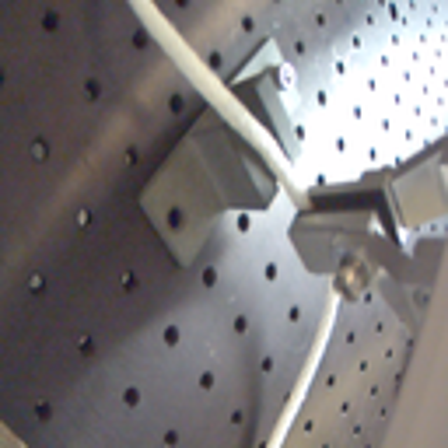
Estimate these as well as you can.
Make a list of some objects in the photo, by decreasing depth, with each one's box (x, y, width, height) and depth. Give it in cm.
1. white cable: [266, 280, 74, 168], 17.6 cm
2. gray metal bracket: [140, 38, 158, 228], 14.6 cm
3. white cable: [130, 0, 182, 210], 11.3 cm

